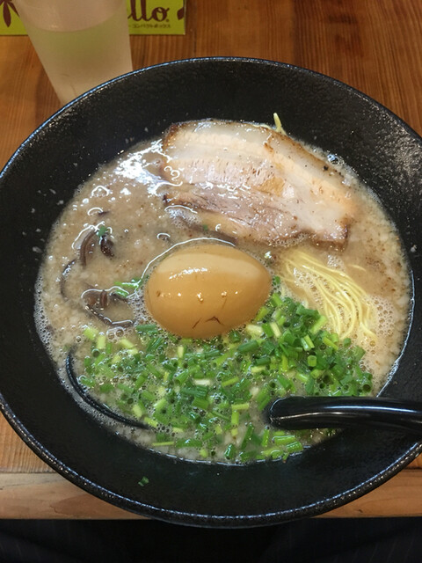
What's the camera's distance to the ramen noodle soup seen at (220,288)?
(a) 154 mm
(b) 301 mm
b
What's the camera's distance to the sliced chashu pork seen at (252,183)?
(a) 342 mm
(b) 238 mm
a
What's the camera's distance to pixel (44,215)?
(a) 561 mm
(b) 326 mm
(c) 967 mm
b
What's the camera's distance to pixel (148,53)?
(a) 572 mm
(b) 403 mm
b
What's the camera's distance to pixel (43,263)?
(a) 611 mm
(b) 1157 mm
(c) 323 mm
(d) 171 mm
c
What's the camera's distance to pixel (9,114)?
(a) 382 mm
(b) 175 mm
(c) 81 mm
a
